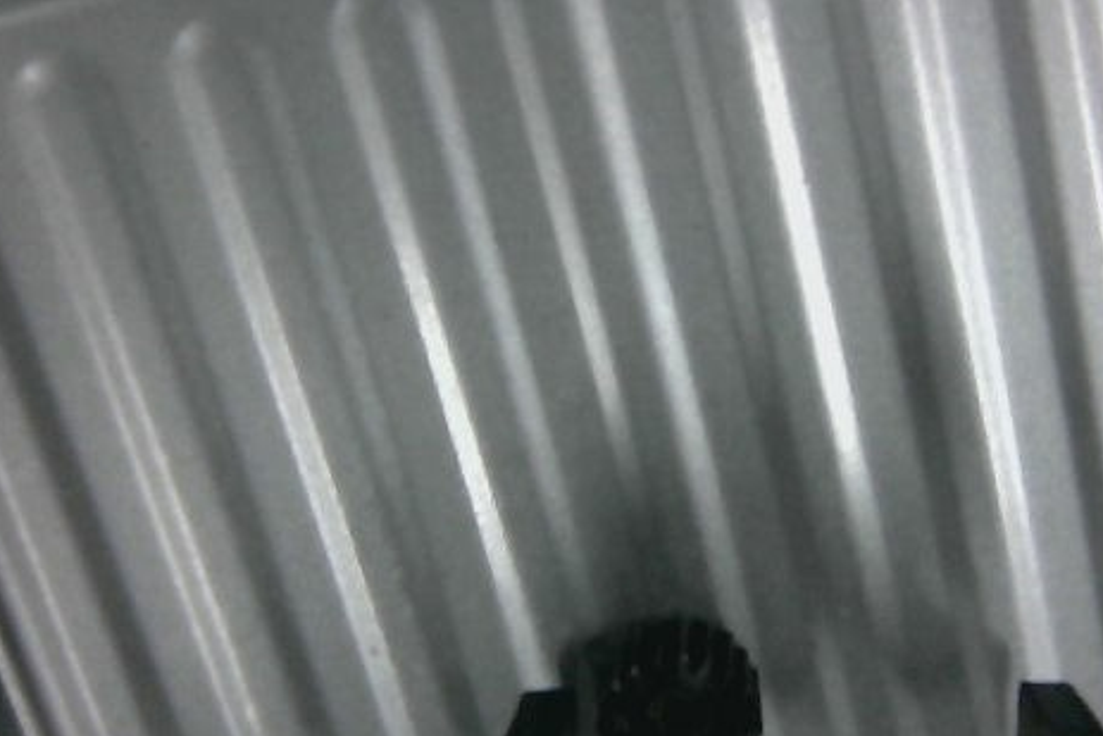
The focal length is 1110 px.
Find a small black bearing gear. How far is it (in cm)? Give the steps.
Pixel: (675, 708)
Endpoints: (599, 709), (758, 709)
Size in pixels = 758 - 599 = 159 px
Real size: about 2.1 cm
Depth = focal length * real size / size in pixels = 1110 * 2.1 / 159 = 14.7 cm
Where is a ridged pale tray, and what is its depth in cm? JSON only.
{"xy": [901, 244], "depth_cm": 14.3}
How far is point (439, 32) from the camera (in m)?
0.136
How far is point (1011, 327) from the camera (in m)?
0.146
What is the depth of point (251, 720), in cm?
15.3
